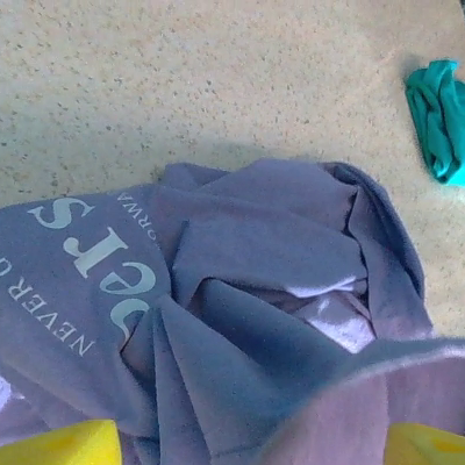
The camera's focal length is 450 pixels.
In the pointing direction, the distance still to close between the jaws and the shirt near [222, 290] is 170 millimetres.
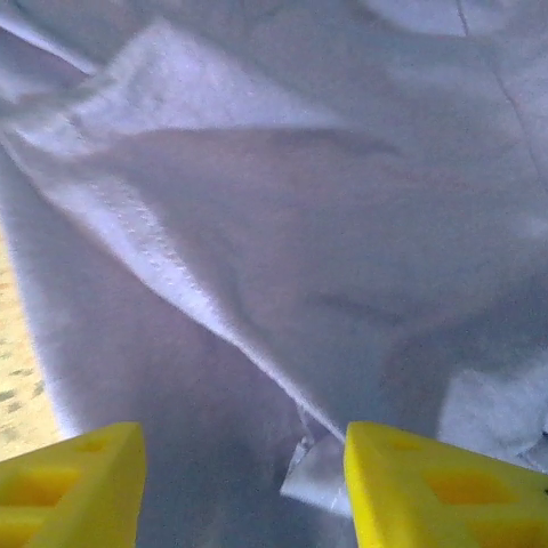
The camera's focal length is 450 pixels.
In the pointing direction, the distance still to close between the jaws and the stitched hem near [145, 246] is 64 millimetres.
